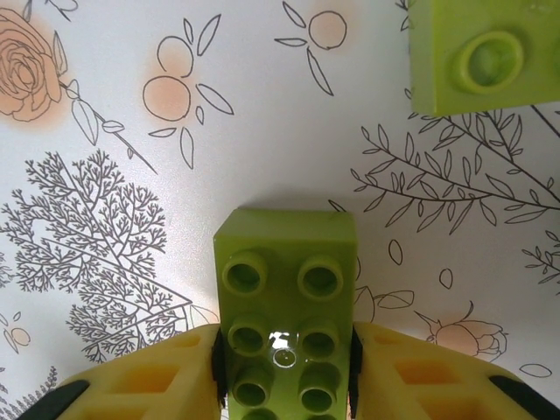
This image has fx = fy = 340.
**Report the depth value at the surface at column 318, row 216.**
8.6 centimetres

**Any idea how far the lime-green brick seen at column 284, row 297 is from the surface at column 104, row 319?**
7.0 centimetres

**What is the distance between the camera and the lime-green brick seen at column 284, row 297?**
7.8 centimetres

**How much distance separates the camera from the desk seen at column 105, row 114?**
8.9 centimetres

**In three-dimensional space, how far apart are the surface at column 422, row 153 and the desk seen at column 105, row 114?**
8.1 centimetres

**Work out how far the surface at column 140, row 381 is from the camera's viewpoint.**
7.1 centimetres

